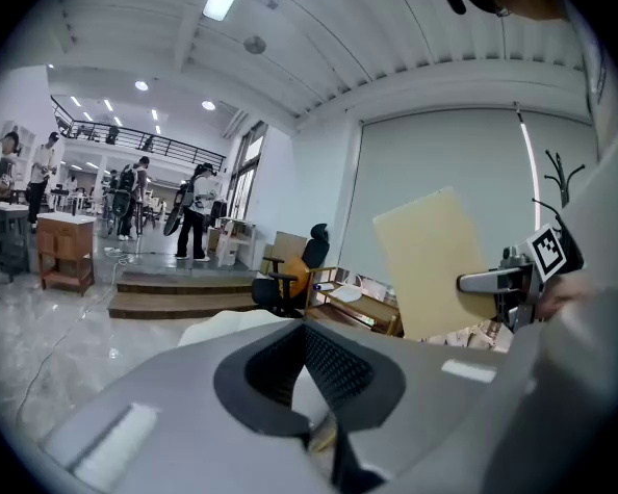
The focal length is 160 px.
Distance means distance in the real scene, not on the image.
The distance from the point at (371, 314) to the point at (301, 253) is 118 centimeters.
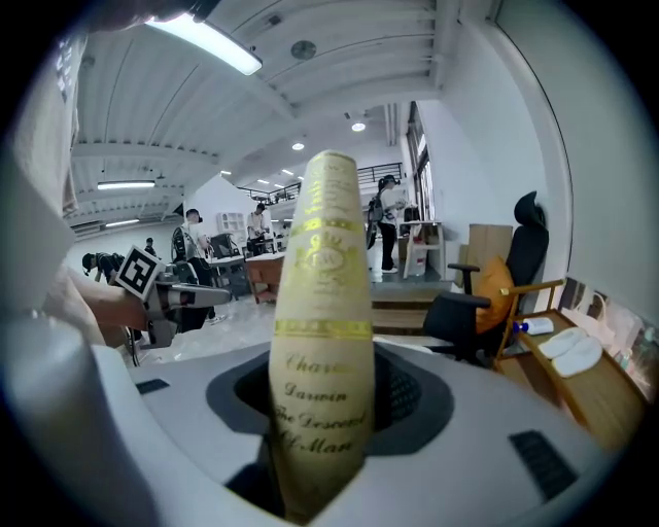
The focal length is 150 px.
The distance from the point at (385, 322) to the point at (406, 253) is 172 centimeters.
